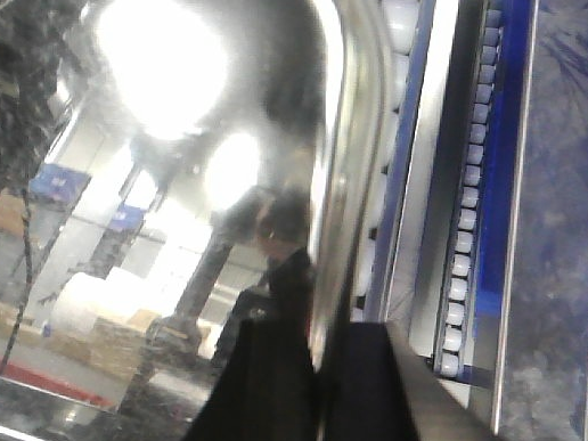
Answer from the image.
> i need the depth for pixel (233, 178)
7.3 inches.
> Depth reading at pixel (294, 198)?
6.7 inches.
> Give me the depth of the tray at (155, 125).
7.6 inches.
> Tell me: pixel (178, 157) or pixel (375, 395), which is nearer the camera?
Pixel (375, 395).
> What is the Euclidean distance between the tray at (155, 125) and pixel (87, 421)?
6.5 inches.
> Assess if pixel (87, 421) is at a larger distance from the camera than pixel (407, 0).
No.
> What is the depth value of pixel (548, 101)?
10.3 inches.
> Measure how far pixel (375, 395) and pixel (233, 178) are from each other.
4.2 inches.
